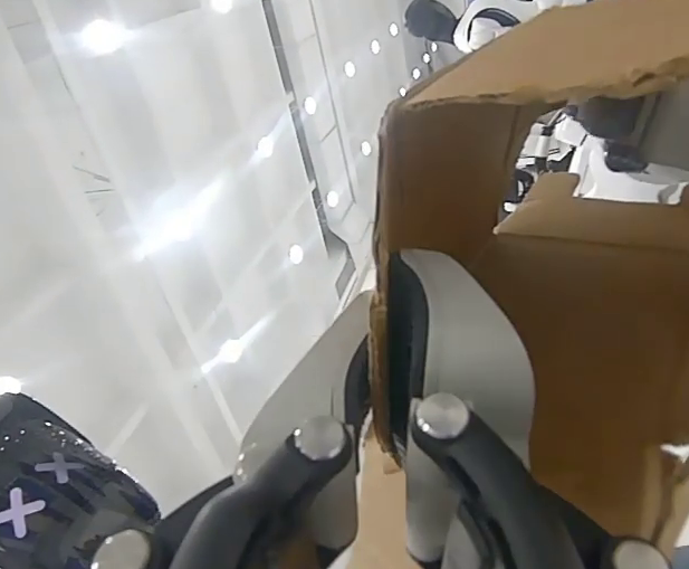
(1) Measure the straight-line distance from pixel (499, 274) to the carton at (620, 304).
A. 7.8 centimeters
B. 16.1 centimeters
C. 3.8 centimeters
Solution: C
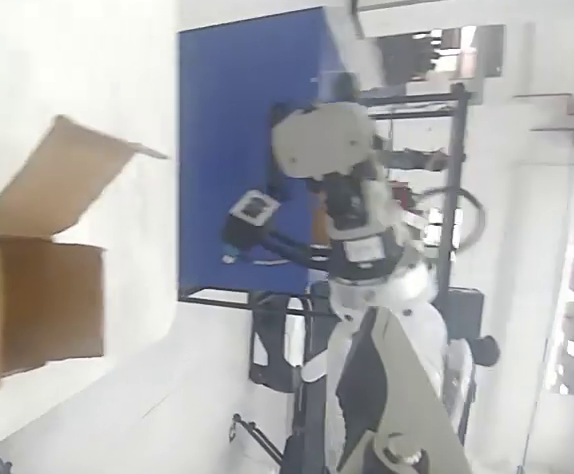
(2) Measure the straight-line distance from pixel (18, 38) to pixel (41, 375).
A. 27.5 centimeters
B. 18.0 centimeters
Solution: A
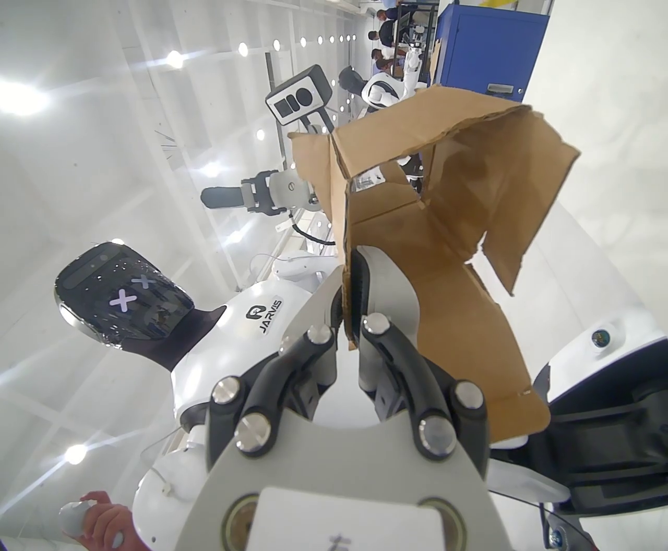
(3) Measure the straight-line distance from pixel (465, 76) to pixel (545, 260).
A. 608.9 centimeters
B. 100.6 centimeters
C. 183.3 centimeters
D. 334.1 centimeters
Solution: B
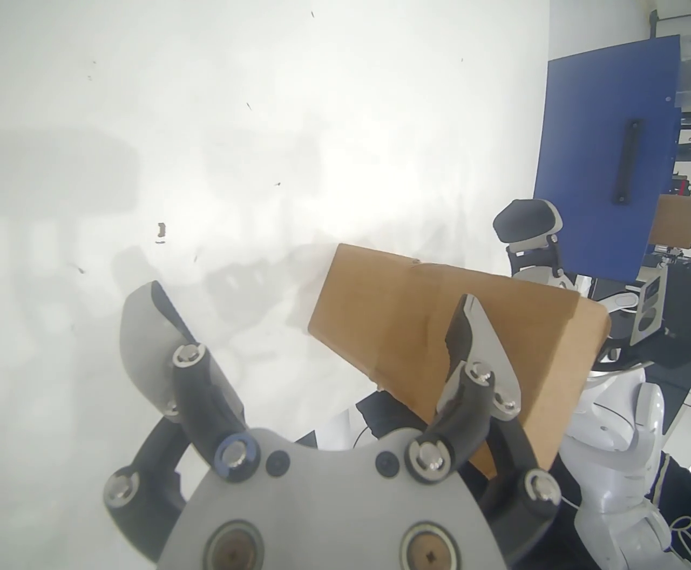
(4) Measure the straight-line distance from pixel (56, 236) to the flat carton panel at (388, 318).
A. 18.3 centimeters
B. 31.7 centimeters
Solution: A
